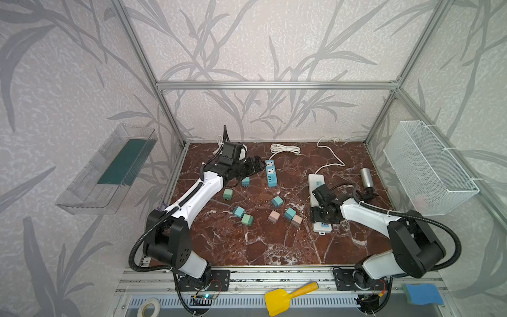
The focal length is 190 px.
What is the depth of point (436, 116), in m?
0.79
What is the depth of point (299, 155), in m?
1.18
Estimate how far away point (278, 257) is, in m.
0.81
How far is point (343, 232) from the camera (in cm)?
88.6
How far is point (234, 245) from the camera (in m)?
0.85
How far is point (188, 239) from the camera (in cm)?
46.3
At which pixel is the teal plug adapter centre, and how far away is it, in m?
(277, 201), 0.959 m
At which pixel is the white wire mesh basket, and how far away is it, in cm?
(437, 183), 63.2 cm
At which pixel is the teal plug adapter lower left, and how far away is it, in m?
(239, 211), 0.925 m
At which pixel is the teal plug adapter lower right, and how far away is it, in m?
(290, 213), 0.918 m
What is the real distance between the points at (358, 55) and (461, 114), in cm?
46.1
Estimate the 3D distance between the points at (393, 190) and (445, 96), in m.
0.52
